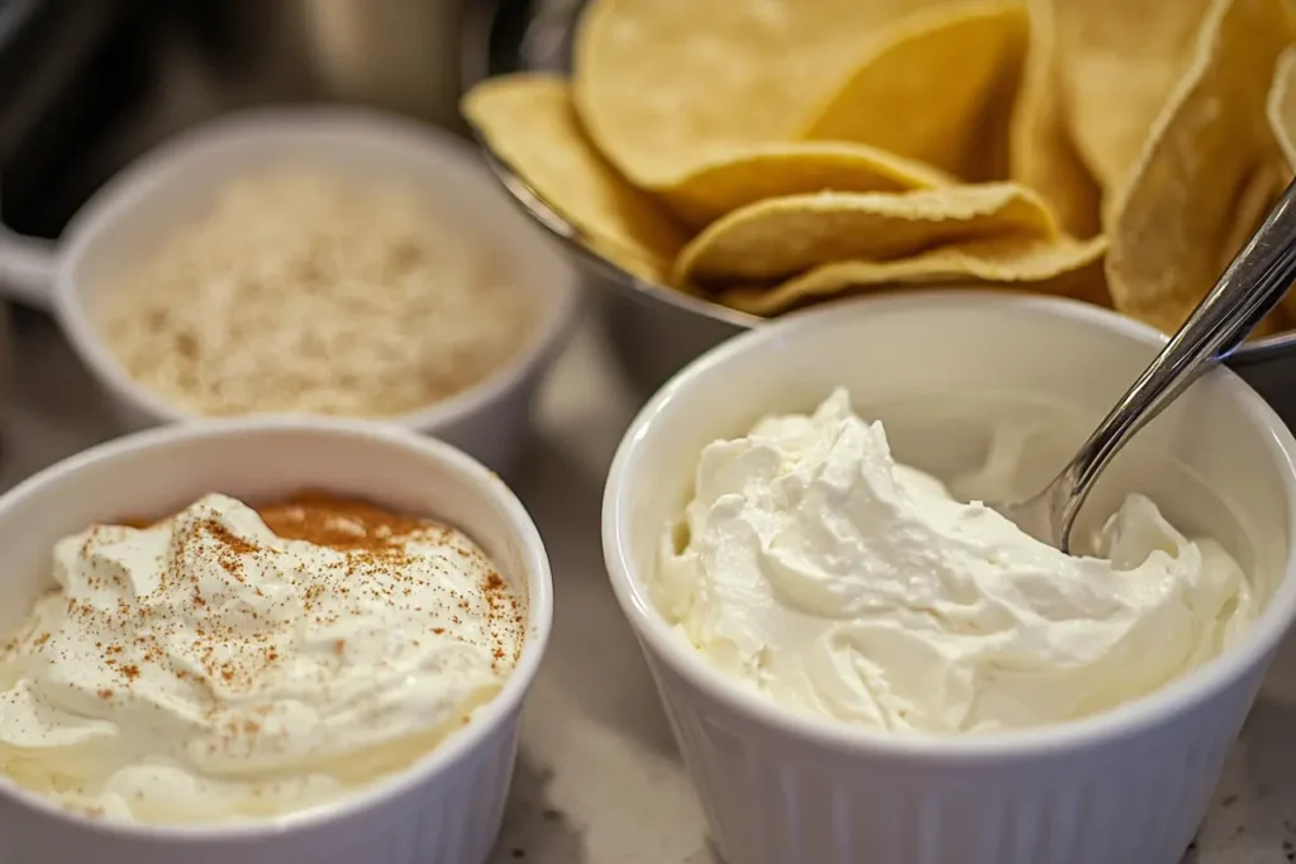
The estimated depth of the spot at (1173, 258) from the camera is 37.0 centimetres.
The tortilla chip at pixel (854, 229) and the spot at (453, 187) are 13.2 centimetres apart.
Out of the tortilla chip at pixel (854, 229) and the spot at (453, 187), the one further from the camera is the spot at (453, 187).
